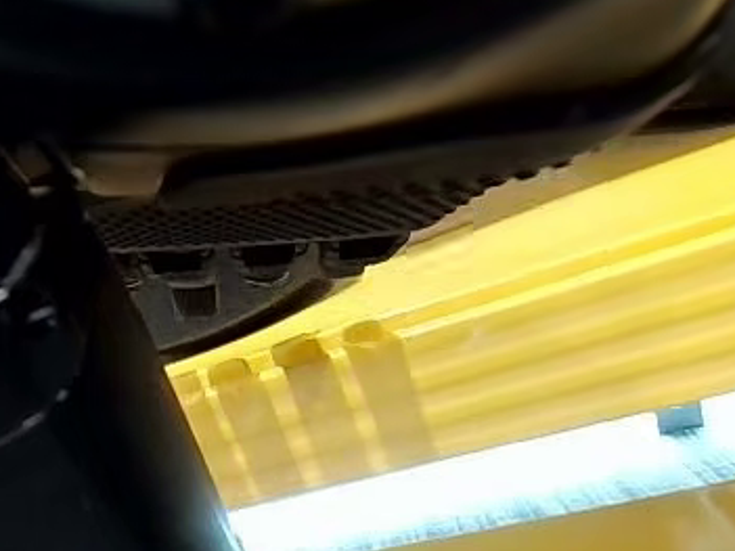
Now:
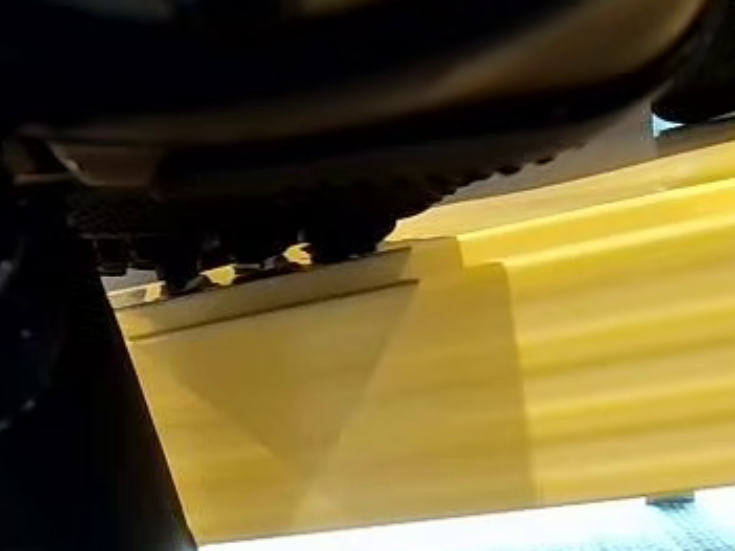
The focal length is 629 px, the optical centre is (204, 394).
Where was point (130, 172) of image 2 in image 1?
on the gripper
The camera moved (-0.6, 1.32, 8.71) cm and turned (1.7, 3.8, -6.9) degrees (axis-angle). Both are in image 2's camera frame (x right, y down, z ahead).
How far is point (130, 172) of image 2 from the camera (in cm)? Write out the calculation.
Same point in image 1: it moves with the camera, so can't triangulate
Estimated depth ~ 6.2 cm
